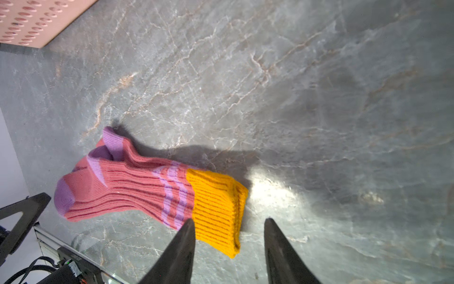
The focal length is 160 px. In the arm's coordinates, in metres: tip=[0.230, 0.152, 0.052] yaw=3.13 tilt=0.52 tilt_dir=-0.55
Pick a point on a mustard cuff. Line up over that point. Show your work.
Mustard cuff: at (216, 204)
Going straight down, the gripper lands at: (249, 196)
Offset right in the image: about -0.022 m
Offset up in the image: about -0.004 m
Image right, in the arm's axes = (cos(yaw), sin(yaw)) = (cos(3.13), sin(3.13)) = (-1.000, 0.012)
Image up, in the arm's axes = (-sin(yaw), cos(yaw)) = (-0.012, -1.000)
Move = offset right * image right + offset up * image up = -0.022 * (-1.000, 0.012) + (-0.004) * (-0.012, -1.000) = (0.022, 0.004) m
New position = tip + move = (0.230, 0.152) + (0.022, 0.004) = (0.252, 0.156) m
Distance to move = sqrt(0.022^2 + 0.004^2) = 0.022 m
Lined up already (within 0.02 m)? 0.022 >= 0.02, so no
